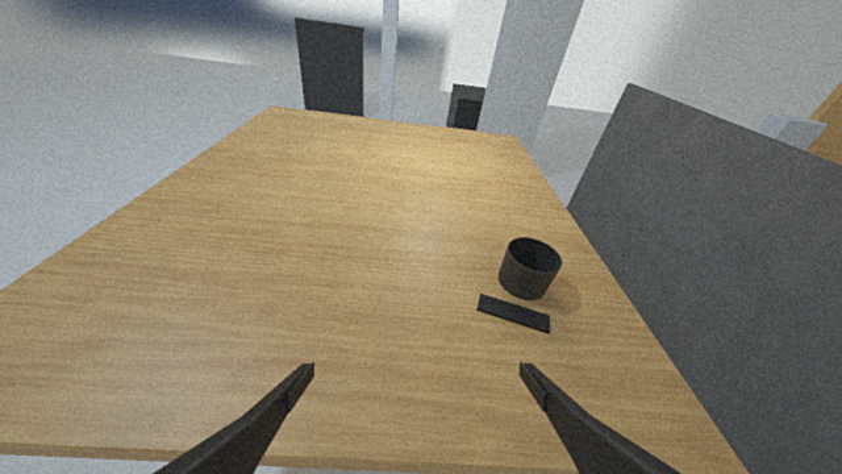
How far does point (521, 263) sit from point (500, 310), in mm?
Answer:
124 mm
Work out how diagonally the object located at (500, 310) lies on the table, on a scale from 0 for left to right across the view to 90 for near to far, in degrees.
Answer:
18°
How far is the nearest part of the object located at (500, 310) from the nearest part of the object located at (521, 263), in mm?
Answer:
20 mm
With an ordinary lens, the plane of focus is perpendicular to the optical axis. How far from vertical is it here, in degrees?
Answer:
38°
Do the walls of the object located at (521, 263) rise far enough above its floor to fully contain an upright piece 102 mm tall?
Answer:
nope
